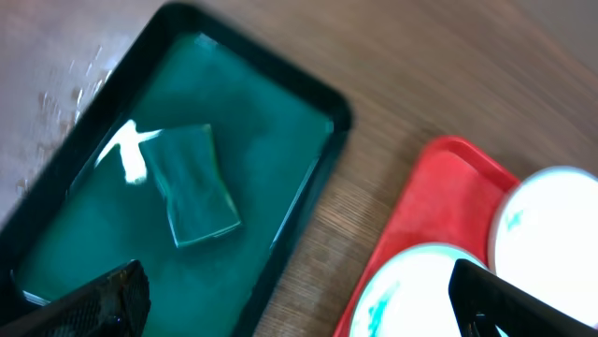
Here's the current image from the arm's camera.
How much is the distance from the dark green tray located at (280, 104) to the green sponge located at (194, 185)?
11.4 centimetres

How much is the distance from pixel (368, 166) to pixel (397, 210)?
5.5 centimetres

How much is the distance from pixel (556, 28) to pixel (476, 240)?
32.6 centimetres

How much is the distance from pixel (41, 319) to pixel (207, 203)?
18.1 centimetres

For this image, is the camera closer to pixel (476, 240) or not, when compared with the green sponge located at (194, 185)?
no

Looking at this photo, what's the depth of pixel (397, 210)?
31.7 centimetres

